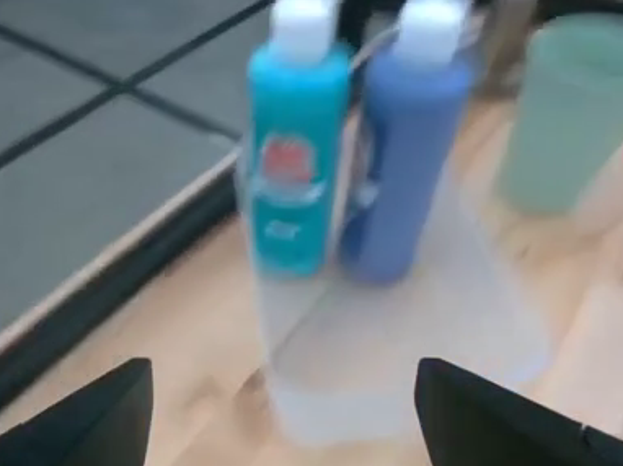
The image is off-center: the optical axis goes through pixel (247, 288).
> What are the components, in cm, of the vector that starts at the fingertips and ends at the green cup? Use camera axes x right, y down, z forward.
(22.6, -16.8, 23.1)
